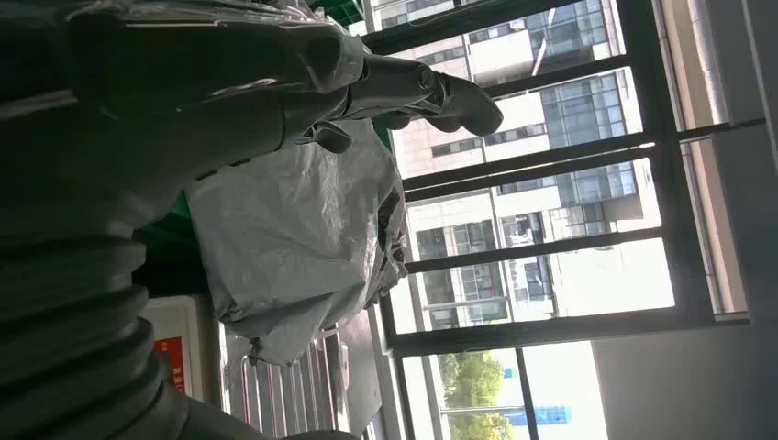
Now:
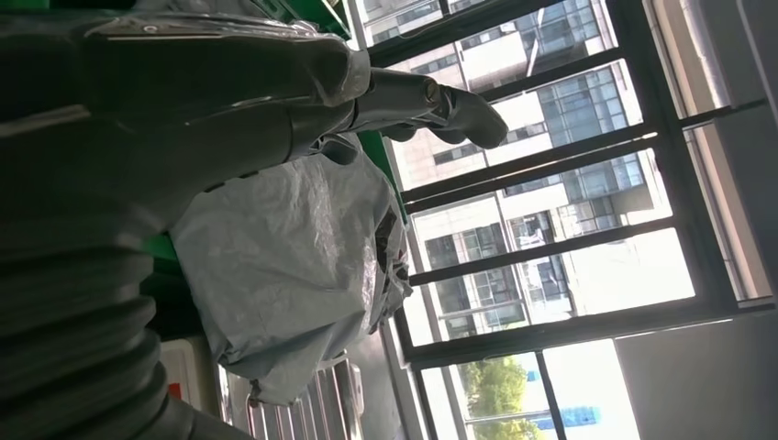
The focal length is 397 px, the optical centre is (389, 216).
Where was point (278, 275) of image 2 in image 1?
[285, 240]
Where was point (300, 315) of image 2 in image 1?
[303, 281]
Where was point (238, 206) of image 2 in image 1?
[253, 170]
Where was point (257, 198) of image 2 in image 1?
[271, 163]
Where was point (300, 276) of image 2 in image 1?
[306, 243]
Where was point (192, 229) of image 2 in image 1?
[206, 188]
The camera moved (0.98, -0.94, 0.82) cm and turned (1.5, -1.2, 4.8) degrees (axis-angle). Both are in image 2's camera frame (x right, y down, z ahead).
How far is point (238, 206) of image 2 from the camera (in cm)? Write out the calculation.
In image 1: (253, 170)
Lens distortion: small
Without the rotation = (253, 170) rotated by (-1.5, 1.2, -4.8) degrees = (260, 192)
Shift in x = 260 − 238 = 22 px
Pixels from centre = 260 − 389 = -129 px
Depth = (focal length × move right − pixels from centre × move ahead) ÷ shift = (397 × 0.98 − (-129) × 0.82) ÷ 22 = (389.06 − (-105.78)) ÷ 22 = 494.84 ÷ 22 = 22.5 cm
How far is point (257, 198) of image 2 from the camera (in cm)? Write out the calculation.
In image 1: (271, 163)
Lens distortion: small
Without the rotation = (271, 163) rotated by (-1.5, 1.2, -4.8) degrees = (277, 183)
Shift in x = 277 − 257 = 20 px
Pixels from centre = 277 − 389 = -112 px
Depth = (focal length × move right − pixels from centre × move ahead) ÷ shift = (397 × 0.98 − (-112) × 0.82) ÷ 20 = (389.06 − (-91.84)) ÷ 20 = 480.9 ÷ 20 = 24.0 cm
